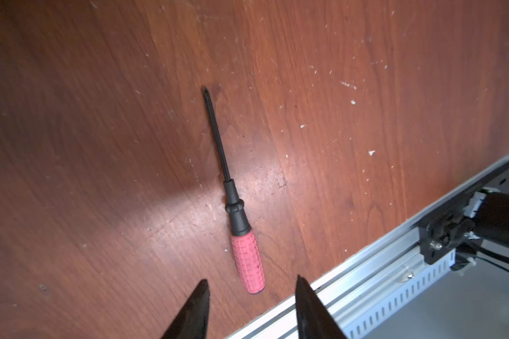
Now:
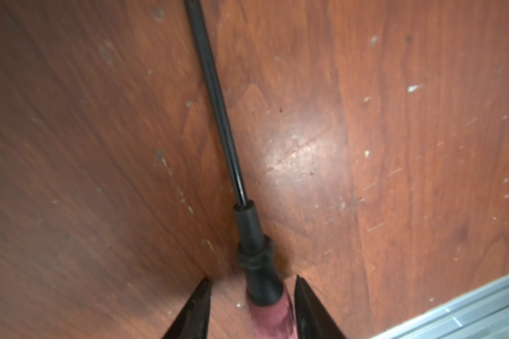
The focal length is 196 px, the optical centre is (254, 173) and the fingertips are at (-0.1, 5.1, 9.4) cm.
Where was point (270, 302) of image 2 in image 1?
[243, 233]
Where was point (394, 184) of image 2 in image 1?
[304, 172]
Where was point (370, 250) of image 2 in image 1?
[299, 212]
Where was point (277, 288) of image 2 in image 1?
[248, 228]
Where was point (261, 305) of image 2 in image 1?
[240, 237]
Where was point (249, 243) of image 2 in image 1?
[232, 201]
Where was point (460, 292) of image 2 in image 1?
[363, 245]
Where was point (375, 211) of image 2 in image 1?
[297, 188]
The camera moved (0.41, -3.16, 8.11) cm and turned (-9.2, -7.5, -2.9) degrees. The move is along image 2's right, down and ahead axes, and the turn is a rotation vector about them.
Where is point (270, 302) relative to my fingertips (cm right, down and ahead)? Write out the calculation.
Match in image 1: (243, 233)
Lens distortion: small
With the camera's turn undone = (243, 233) rotated by (9.2, 7.5, 2.9) degrees = (267, 200)
Parallax in y = 200 - 302 = -102 px
Pixels from centre = 200 - 173 = 27 px
Depth = (focal length * move down - pixels from centre * move ahead) / parallax = (196 * (-3.16) - 27 * 8.11) / (-102) = (-619.36 - 218.97) / (-102) = -838.33 / (-102) = 8.2 cm
Right of the camera ~ 0.7 cm
Down from the camera ~ 5.1 cm
From the fingertips = (right, down, depth) - fingertips = (0.7, 5.1, 8.2) - (-0.1, 5.1, 9.4) = (0.8, 0.0, -1.2) cm
Between the fingers? yes
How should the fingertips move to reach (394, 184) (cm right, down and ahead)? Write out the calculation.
Match in image 1: (304, 172)
Lens distortion: small
With the camera's turn undone = (304, 172) rotated by (9.2, 7.5, 2.9) degrees = (334, 143)
Parallax in x = 334 - 394 = -60 px
Pixels from centre = 334 - 254 = 80 px
Depth = (focal length * move right - pixels from centre * move ahead) / parallax = (196 * 0.41 - 80 * 8.11) / (-60) = (80.36 - 648.8) / (-60) = -568.44 / (-60) = 9.5 cm
Right of the camera = (x - centre x) * depth / focal length = (394 - 254) * 9.5 / 196 = 6.8 cm
Down from the camera = (y - centre y) * depth / focal length = (184 - 173) * 9.5 / 196 = 0.5 cm
From the fingertips = (right, down, depth) - fingertips = (6.8, 0.5, 9.5) - (-0.1, 5.1, 9.4) = (6.9, -4.6, 0.1) cm
Between the fingers? no
